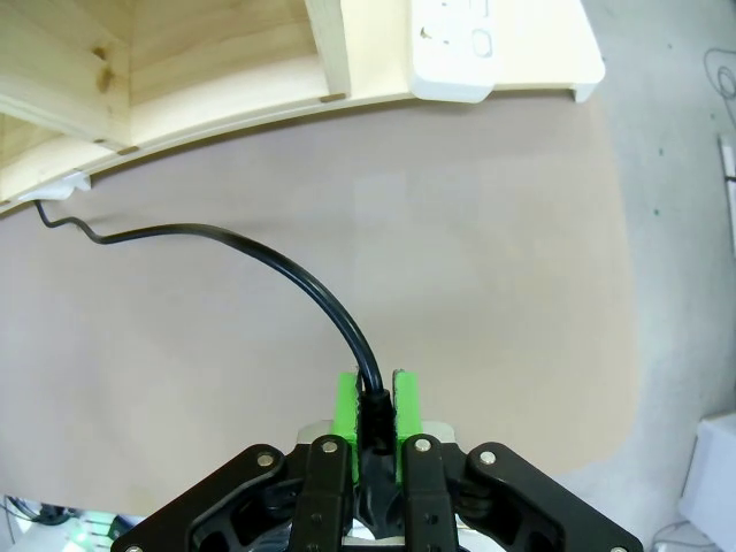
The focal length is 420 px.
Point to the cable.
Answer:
[286, 267]

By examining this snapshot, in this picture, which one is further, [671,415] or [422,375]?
[671,415]

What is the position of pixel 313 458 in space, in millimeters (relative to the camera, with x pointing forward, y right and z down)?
(98, -14, 43)

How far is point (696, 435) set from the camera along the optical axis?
133.6 cm

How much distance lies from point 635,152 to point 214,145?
1492 millimetres

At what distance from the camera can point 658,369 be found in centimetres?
131.7

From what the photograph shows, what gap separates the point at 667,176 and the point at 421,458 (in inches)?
66.88

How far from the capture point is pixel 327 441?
10.5cm

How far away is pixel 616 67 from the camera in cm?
124.8

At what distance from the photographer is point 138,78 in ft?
0.999

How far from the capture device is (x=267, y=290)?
390 mm

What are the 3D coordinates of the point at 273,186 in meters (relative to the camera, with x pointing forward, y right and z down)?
(0.383, -0.091, -0.095)

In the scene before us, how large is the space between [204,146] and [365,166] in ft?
0.537

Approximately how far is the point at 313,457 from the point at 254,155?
0.343 metres

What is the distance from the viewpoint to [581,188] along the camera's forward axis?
38.0cm

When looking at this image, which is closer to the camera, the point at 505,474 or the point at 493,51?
the point at 505,474

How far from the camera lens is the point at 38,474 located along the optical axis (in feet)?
1.353

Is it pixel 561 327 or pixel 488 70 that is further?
pixel 561 327
